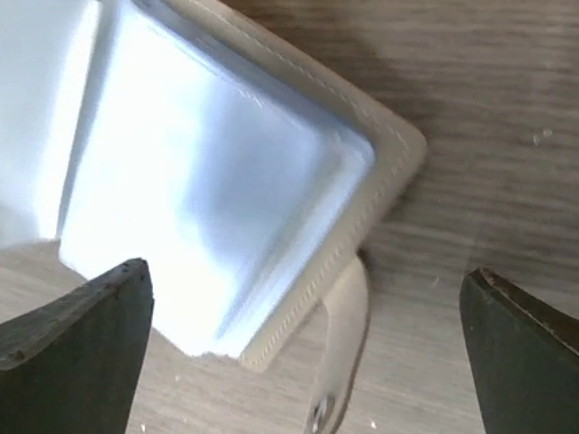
- Tell me the distance from the viewpoint to the point at (156, 135). (in cm) Digits only.
= 14.9
- Tell me the distance from the viewpoint to the point at (457, 343). (in cm) Digits only.
= 16.0
- Tell me the distance from the viewpoint to the point at (451, 219). (in cm) Digits only.
= 14.9
- Tell me the distance from the viewpoint to the point at (563, 30). (in cm) Digits only.
= 12.4
- Tell me the distance from the viewpoint to the point at (101, 263). (in cm) Digits only.
= 18.1
- Tell me the distance from the viewpoint to the point at (212, 81). (in cm) Digits only.
= 13.4
- Report the depth value at the point at (241, 429). (in cm) Digits only.
= 21.2
